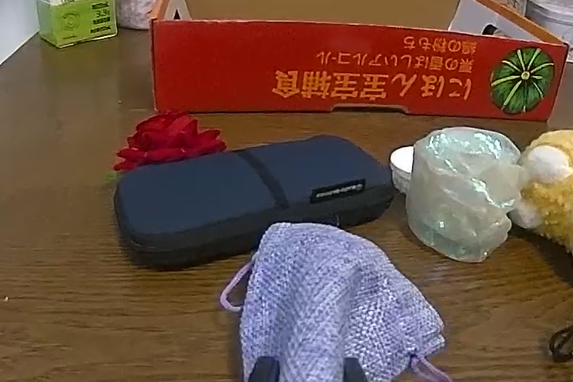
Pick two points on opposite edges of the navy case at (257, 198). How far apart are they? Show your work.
True size: about 13.7 cm
Endpoints: (118, 224), (390, 175)
Size in pixels = sqrt((390 - 118)^2 + (224 - 175)^2) = 276 px
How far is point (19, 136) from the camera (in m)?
0.371
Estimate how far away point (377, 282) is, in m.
0.183
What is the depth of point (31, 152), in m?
0.353
